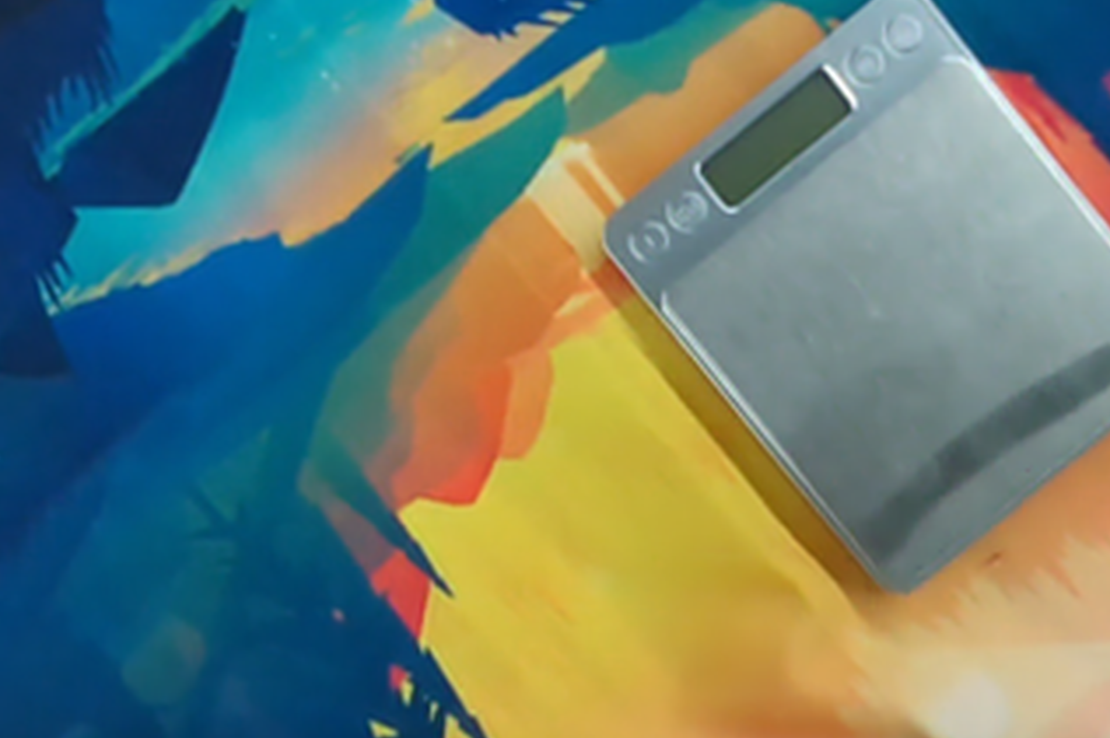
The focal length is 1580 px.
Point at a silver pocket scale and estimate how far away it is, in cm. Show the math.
Pixel: (877, 264)
Endpoints: (749, 104), (1052, 476)
Apparent size = √((1052 − 749)² + (476 − 104)²) = 480 px
Physical size ≈ 12.8 cm
Depth = focal length × physical size ÷ apparent size = 1580 × 12.8 ÷ 480 = 42.1 cm
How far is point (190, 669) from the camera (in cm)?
43.0
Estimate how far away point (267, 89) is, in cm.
42.2
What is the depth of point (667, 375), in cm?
42.7
